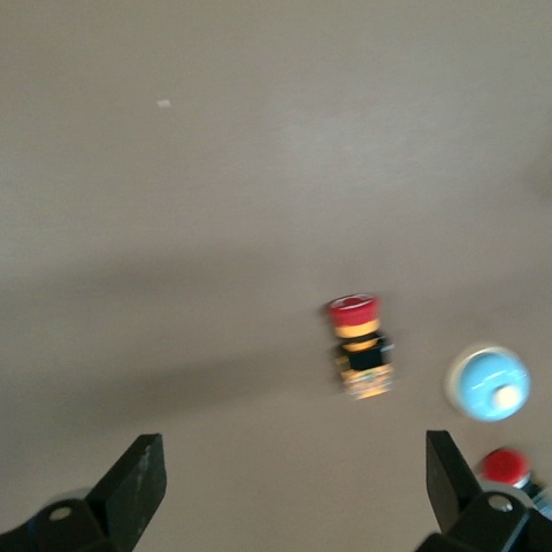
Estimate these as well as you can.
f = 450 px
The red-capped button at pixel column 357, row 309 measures 3.7 centimetres across.
